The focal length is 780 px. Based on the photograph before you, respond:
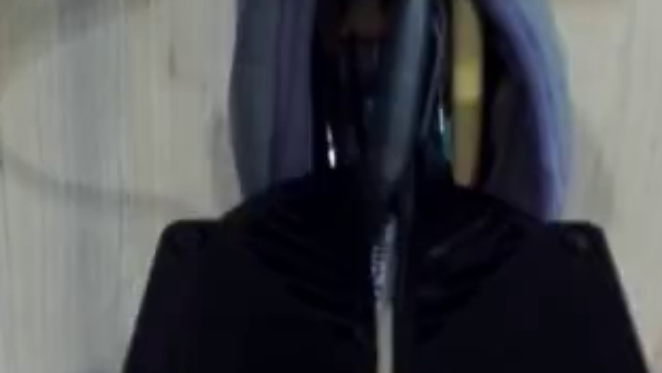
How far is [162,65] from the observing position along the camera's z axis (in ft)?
0.939

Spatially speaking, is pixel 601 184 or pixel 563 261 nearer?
pixel 563 261

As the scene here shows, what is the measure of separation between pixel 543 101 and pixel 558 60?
0.011 meters

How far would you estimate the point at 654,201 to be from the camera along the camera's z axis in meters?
0.315

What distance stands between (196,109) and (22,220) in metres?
0.083

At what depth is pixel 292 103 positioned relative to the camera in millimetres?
203

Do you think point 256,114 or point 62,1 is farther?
point 62,1

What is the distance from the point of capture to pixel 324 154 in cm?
20.9

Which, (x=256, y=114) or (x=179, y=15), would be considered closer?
(x=256, y=114)

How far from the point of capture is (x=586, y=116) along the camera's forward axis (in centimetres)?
29.8

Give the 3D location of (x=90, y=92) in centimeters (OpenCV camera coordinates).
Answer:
(-8.8, -3.5, 29.0)

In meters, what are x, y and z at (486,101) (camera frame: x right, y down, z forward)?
(0.041, -0.023, 0.204)

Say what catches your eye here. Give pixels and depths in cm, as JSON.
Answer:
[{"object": "silvery-grey pen", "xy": [405, 50], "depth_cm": 19.6}]

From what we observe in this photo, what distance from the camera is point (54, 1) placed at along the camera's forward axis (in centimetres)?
27.5

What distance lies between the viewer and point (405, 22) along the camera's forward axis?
0.641 ft

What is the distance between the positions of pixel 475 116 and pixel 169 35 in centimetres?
12.9

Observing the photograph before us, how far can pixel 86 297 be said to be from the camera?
12.92 inches

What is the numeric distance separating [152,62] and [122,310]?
4.24 inches
